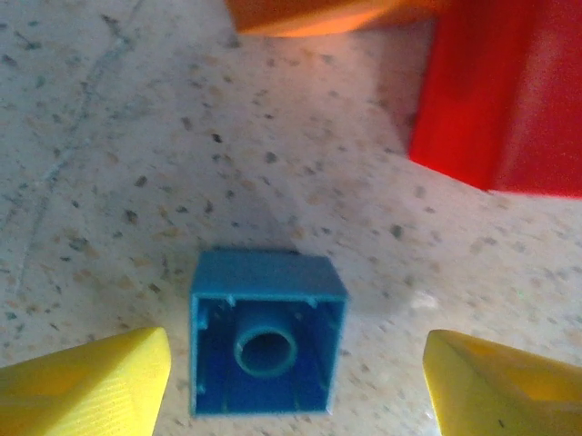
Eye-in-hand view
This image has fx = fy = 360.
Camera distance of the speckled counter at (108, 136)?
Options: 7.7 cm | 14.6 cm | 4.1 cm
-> 7.7 cm
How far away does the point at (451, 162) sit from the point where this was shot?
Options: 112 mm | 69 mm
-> 69 mm
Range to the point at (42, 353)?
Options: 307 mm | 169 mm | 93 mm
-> 93 mm
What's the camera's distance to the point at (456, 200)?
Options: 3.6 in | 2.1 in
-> 3.6 in
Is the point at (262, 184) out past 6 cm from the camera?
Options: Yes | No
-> Yes
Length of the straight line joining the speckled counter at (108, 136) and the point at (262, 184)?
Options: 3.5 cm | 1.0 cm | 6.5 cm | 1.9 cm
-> 3.5 cm
